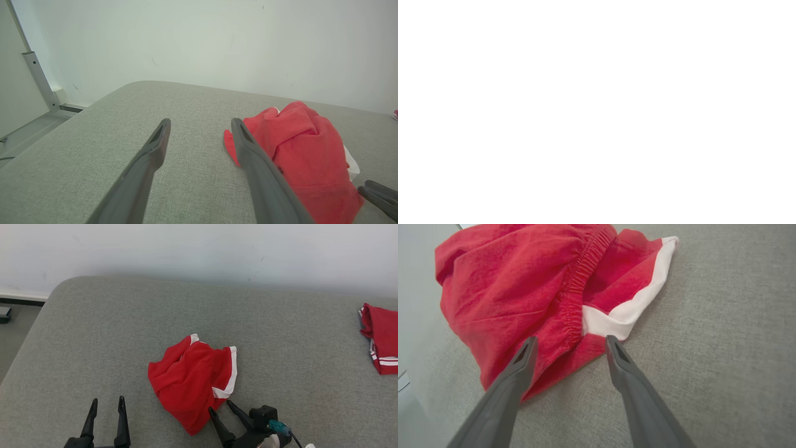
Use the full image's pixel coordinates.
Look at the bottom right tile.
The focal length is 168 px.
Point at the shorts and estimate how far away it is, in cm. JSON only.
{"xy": [522, 285], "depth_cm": 12.0}
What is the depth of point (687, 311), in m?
0.124
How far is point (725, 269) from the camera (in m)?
0.132
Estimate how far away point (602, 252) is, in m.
0.144
